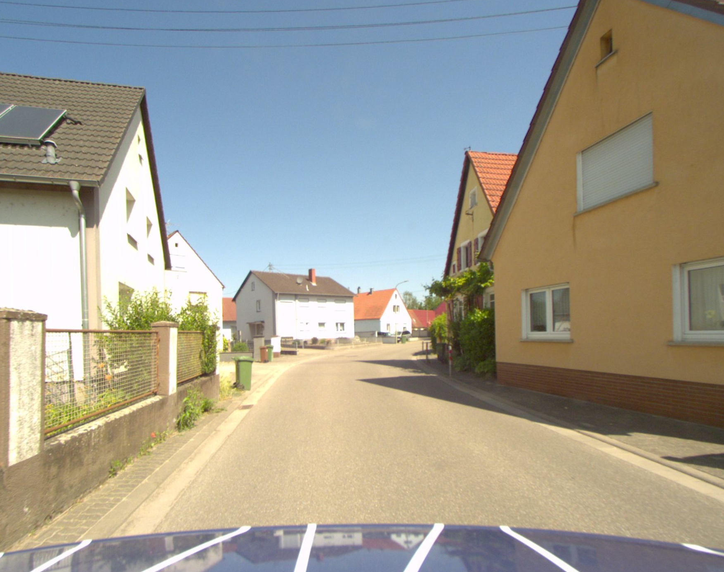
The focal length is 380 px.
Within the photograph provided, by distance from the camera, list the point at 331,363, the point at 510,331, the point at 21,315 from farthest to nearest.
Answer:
the point at 331,363, the point at 510,331, the point at 21,315

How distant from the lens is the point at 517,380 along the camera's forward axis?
9.99 meters

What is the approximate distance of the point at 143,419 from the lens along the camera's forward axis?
14.2 feet

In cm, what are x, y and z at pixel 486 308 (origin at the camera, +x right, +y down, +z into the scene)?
(402, 84, 1329)

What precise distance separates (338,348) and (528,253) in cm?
2595

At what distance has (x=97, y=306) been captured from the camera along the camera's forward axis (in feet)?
23.6

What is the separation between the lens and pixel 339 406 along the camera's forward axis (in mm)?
8405

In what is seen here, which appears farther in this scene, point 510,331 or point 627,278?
point 510,331

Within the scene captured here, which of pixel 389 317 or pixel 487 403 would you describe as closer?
pixel 487 403

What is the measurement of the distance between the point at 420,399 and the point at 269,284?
1371 inches

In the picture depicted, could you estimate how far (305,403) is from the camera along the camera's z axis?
8.81 metres

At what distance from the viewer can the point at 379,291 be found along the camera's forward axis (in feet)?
211

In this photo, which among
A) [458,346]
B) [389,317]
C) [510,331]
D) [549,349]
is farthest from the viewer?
[389,317]

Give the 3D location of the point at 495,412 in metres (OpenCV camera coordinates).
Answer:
(3.60, 3.54, 10.65)

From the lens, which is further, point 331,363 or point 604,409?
point 331,363

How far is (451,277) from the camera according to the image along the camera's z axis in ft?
61.3

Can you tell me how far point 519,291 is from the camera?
1015 cm

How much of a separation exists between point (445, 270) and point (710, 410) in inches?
510

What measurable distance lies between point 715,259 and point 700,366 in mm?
1566

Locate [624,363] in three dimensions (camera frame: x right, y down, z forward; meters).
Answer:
(4.65, 1.46, 7.38)

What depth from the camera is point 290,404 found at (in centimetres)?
856

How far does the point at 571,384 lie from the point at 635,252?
284 centimetres

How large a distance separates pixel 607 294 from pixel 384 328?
51.4 meters
